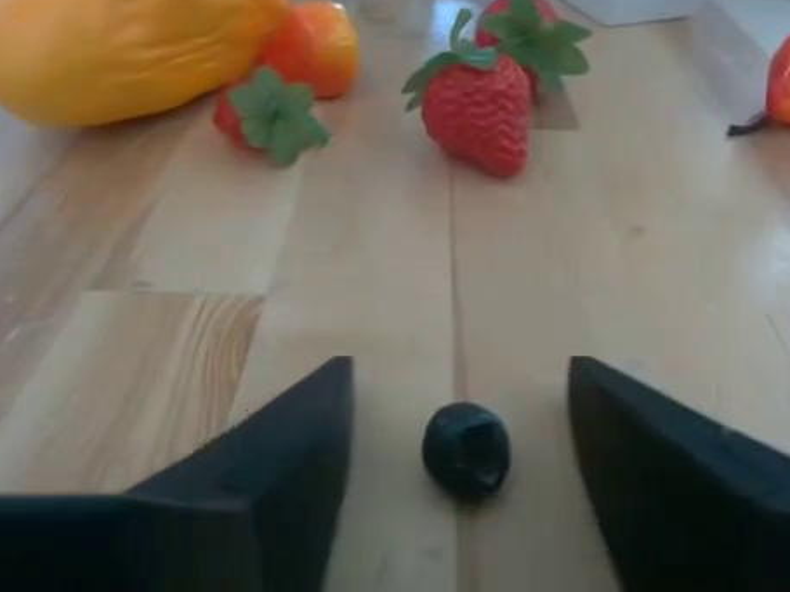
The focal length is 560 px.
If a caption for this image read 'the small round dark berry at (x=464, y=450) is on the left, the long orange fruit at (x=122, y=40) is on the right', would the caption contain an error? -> yes
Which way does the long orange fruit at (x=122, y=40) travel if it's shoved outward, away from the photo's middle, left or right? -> left
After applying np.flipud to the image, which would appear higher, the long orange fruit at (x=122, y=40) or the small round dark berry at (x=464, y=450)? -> the small round dark berry
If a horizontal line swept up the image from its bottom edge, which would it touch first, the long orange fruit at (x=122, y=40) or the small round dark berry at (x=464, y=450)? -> the small round dark berry
